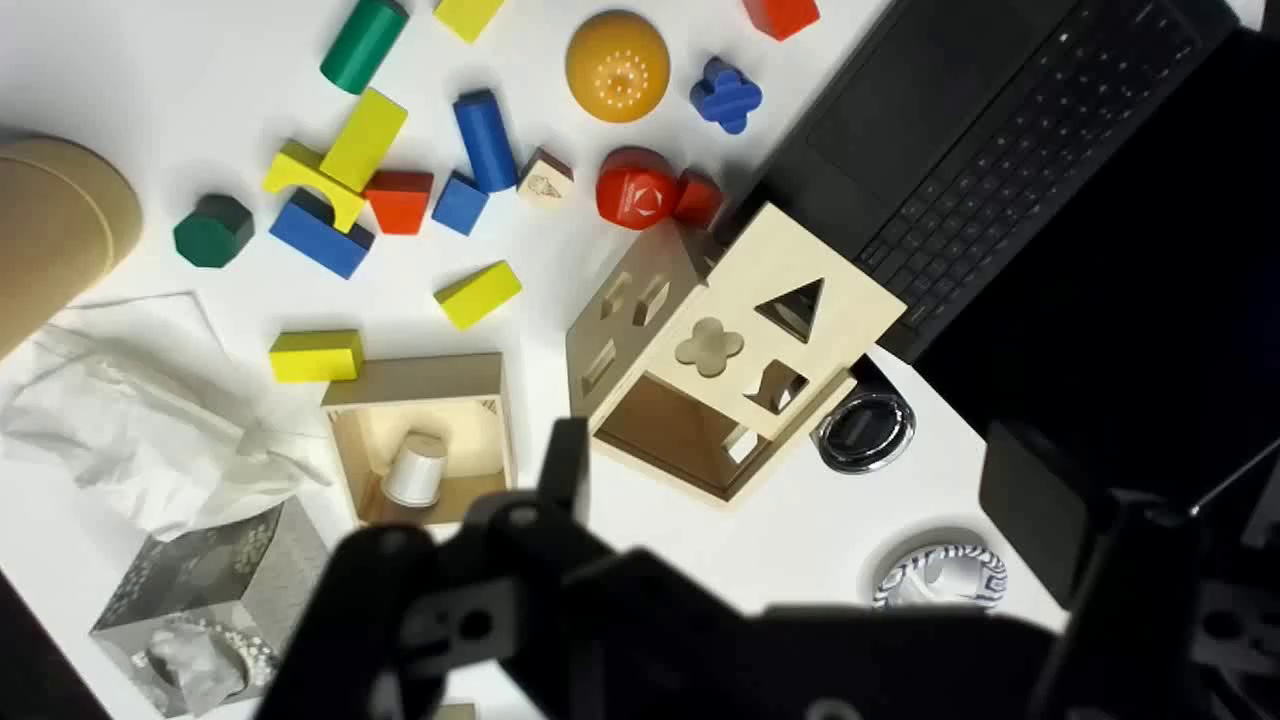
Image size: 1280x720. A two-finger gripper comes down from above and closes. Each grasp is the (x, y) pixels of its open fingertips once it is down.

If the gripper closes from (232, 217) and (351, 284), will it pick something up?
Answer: No

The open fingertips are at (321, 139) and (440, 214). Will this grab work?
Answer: Yes

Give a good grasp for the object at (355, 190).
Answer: [[270, 155], [382, 242]]

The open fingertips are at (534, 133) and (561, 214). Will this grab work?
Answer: Yes

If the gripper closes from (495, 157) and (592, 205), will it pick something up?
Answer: No

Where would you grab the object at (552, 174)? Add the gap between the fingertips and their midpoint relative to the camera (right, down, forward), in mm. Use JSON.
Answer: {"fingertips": [[530, 215], [563, 138]], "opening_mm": 62, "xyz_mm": [-71, -132, 526]}

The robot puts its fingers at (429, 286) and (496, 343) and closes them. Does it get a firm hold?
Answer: No

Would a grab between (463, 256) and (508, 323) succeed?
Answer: Yes

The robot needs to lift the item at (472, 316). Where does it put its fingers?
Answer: [[451, 273], [489, 322]]

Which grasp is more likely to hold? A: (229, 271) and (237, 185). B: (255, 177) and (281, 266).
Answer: A

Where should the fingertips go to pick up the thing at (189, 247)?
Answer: [[215, 278], [218, 167]]

